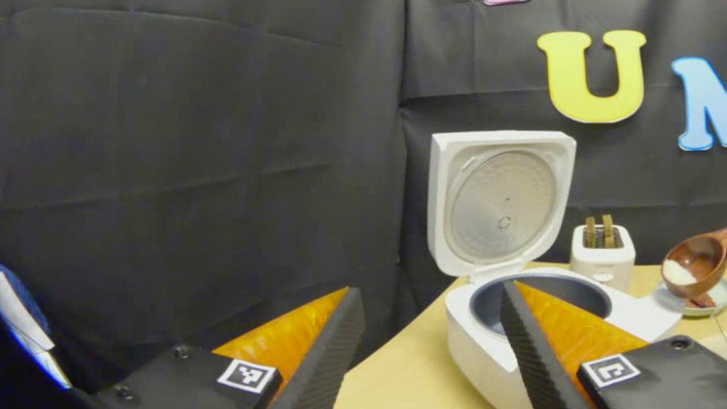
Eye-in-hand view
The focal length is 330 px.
### Could you estimate how far the point at (x=246, y=233) is from the camera (centimeters)? Leave out the unit.
82

### Of the point at (x=416, y=373) and the point at (x=395, y=76), which one is farther from the camera?
point at (x=395, y=76)

### Which is closer to the camera if you compare the point at (x=503, y=183) and the point at (x=169, y=225)?
point at (x=503, y=183)

### What's the z-distance of the point at (x=166, y=171) from the camera (centimeters)? Leave out the unit.
64

